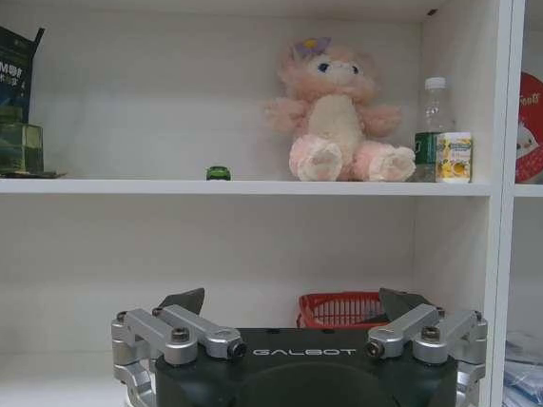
The depth at the red basket near (342, 310) is 77 centimetres.
Seen from the camera, the spot at (534, 77) lies at a depth of 71 centimetres.
From the viewpoint, the spot at (85, 106) is farther than the shelf near (217, 187) by approximately 21 centimetres.
Seen from the camera, the spot at (232, 67) lies at a depth of 74 centimetres.
Between the spot at (246, 164) and the spot at (516, 50), the nearer to the camera turns out to be the spot at (516, 50).
